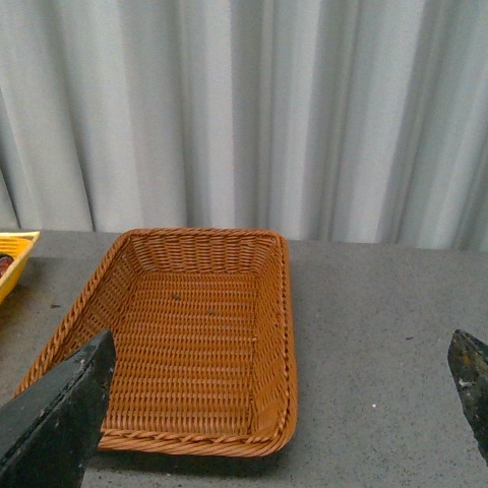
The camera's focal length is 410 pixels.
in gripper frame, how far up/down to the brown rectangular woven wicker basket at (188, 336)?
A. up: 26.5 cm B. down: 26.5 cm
B

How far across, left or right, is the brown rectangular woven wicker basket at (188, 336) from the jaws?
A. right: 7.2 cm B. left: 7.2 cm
B

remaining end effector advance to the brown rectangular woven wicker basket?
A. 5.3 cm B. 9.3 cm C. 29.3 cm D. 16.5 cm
C

